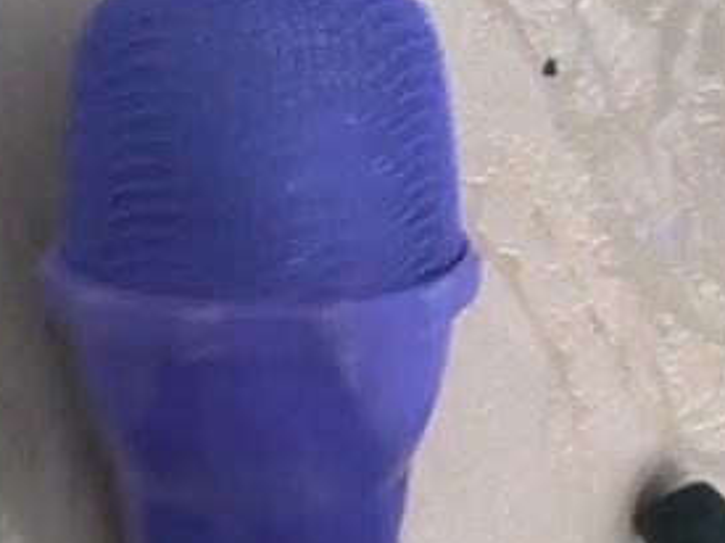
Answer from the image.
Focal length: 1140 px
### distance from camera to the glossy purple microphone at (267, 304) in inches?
Approx. 4.5 inches

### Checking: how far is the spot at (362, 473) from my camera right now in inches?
Approx. 5.1 inches

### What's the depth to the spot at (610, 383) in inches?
Approx. 8.4 inches

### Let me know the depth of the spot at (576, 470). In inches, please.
Approx. 8.3 inches

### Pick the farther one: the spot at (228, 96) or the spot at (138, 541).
The spot at (138, 541)

